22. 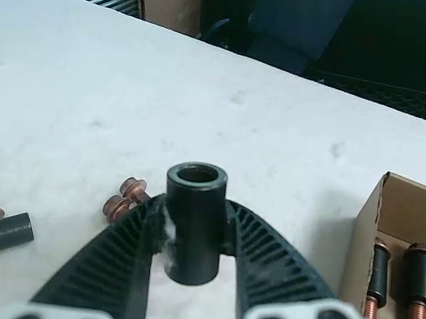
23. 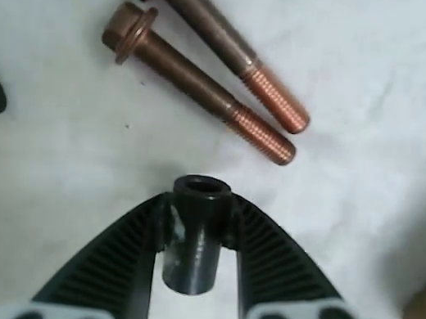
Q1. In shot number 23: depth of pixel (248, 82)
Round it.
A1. 12 centimetres

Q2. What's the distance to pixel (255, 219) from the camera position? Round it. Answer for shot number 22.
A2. 12 centimetres

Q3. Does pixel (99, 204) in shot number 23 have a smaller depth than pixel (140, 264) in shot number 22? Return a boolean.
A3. false

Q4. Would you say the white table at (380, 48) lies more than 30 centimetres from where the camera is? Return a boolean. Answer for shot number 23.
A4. false

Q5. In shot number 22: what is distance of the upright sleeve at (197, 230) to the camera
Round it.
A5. 12 centimetres

